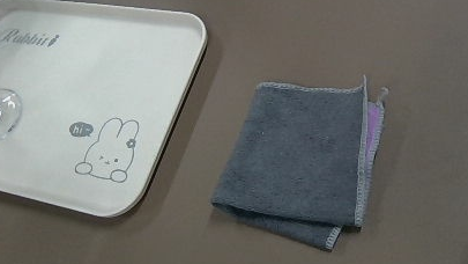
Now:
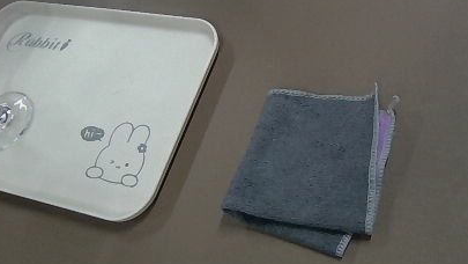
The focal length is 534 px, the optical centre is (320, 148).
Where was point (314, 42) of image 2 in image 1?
[303, 35]
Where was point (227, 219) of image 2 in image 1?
[216, 213]
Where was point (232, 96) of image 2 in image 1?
[221, 90]
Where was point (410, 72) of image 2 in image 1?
[399, 64]
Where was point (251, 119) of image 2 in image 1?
[240, 113]
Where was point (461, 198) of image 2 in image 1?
[450, 189]
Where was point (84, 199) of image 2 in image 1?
[74, 195]
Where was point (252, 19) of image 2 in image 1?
[241, 12]
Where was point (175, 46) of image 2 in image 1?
[163, 41]
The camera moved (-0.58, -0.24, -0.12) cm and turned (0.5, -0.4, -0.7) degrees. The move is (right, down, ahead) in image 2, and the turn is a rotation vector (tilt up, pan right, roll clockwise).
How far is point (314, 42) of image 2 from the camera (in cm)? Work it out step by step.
Match in image 1: (303, 35)
Lens distortion: small
Without the rotation = (303, 35) rotated by (-0.5, 0.4, 0.7) degrees = (308, 40)
Parallax in x = 308 - 314 = -6 px, too small to triangulate
Depth ≈ 51.8 cm
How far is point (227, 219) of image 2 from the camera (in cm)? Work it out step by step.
Match in image 1: (216, 213)
Lens distortion: small
Without the rotation = (216, 213) rotated by (-0.5, 0.4, 0.7) degrees = (219, 216)
Parallax in x = 219 - 227 = -8 px, too small to triangulate
Depth ≈ 45.9 cm
